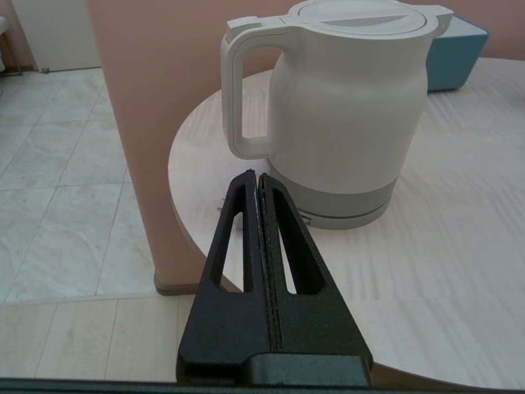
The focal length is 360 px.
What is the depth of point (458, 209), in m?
0.387
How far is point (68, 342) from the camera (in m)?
1.121
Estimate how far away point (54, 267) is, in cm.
133.5
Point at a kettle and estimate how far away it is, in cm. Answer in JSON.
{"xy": [339, 104], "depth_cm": 28.3}
